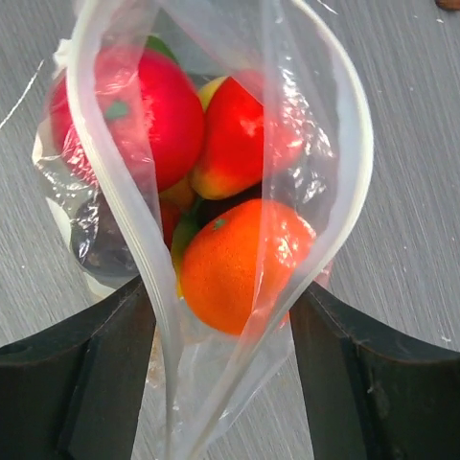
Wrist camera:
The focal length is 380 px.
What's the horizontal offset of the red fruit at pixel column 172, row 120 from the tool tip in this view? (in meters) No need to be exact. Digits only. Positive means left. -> 0.02
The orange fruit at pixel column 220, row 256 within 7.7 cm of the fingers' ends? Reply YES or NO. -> YES.
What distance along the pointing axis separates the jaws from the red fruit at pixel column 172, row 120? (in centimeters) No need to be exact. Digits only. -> 7
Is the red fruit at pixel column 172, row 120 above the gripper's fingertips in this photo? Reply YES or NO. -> YES.
